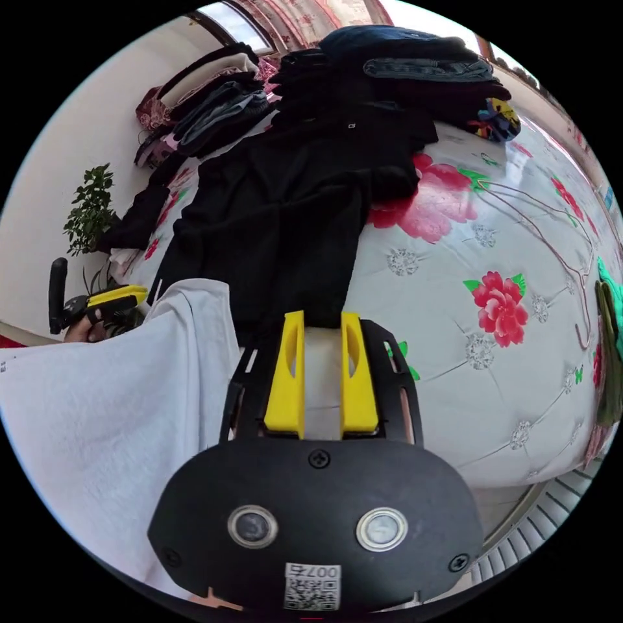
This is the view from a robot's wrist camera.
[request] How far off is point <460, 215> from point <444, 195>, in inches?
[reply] Looks like 1.6 inches.
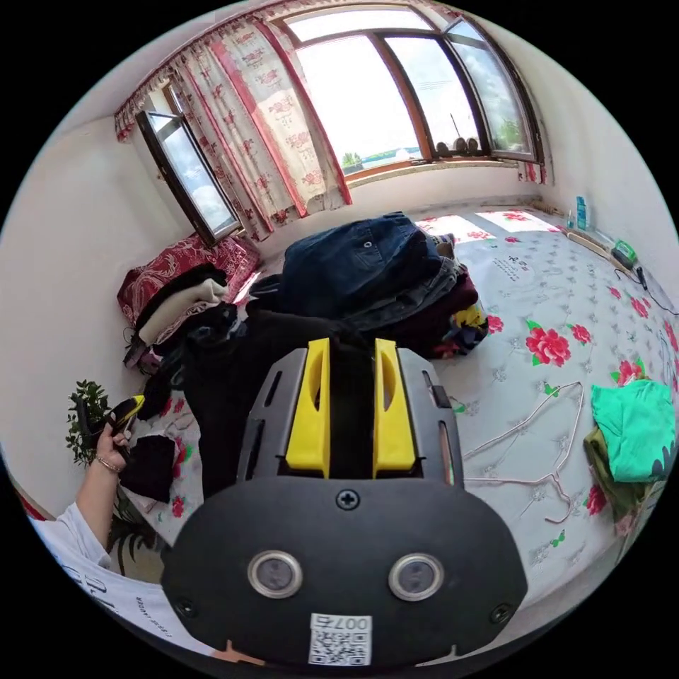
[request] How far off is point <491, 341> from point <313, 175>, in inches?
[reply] Looks like 60.6 inches.
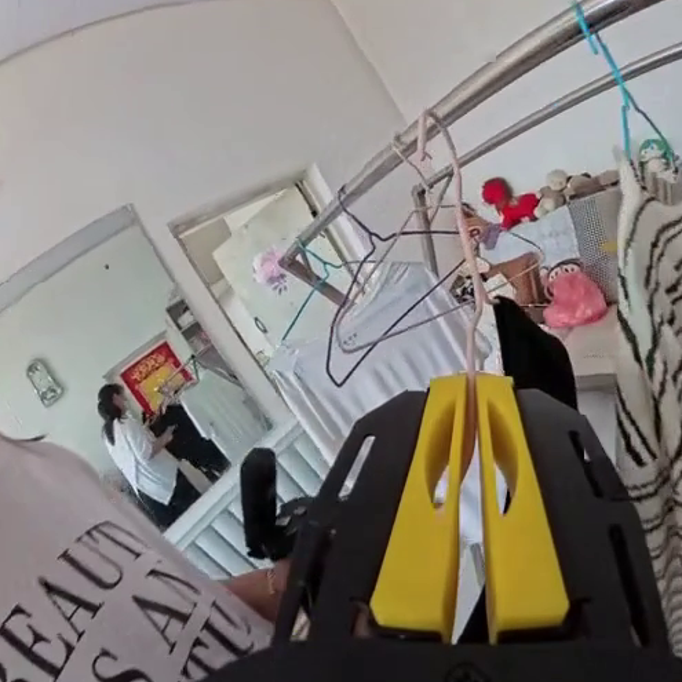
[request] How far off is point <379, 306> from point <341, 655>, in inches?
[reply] Looks like 24.1 inches.
